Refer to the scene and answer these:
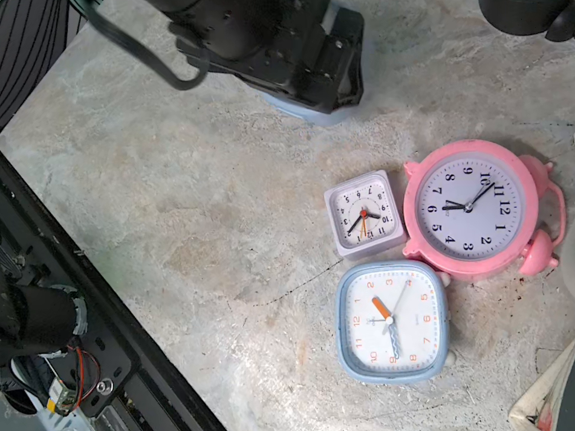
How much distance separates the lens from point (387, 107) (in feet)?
1.31

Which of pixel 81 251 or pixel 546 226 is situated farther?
pixel 81 251

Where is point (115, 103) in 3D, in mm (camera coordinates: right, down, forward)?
(-198, -122, 533)

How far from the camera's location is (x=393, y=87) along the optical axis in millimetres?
401

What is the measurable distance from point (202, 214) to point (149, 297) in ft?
0.32

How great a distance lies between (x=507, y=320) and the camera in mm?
312

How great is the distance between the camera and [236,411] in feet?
1.25

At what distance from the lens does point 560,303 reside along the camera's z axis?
0.30 meters

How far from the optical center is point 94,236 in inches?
19.51

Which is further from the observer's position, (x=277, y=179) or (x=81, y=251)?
(x=81, y=251)

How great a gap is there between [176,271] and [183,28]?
0.24 meters

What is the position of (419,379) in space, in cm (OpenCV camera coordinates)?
(10.3, 11.9, 29.7)

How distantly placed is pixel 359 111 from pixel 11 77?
1.628 feet

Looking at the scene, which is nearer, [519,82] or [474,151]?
[474,151]

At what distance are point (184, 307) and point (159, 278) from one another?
4.3 cm

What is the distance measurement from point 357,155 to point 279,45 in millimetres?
155

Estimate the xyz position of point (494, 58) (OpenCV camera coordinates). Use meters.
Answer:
(0.196, -0.138, 0.368)

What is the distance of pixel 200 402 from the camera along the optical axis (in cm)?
40.9

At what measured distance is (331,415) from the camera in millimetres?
349

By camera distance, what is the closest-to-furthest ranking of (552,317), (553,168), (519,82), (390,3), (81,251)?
(552,317) → (553,168) → (519,82) → (390,3) → (81,251)

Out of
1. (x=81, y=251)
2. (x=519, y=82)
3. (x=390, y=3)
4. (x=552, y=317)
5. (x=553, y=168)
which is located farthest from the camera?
(x=81, y=251)

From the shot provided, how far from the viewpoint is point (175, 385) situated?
0.42m

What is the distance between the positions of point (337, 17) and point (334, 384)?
0.28m
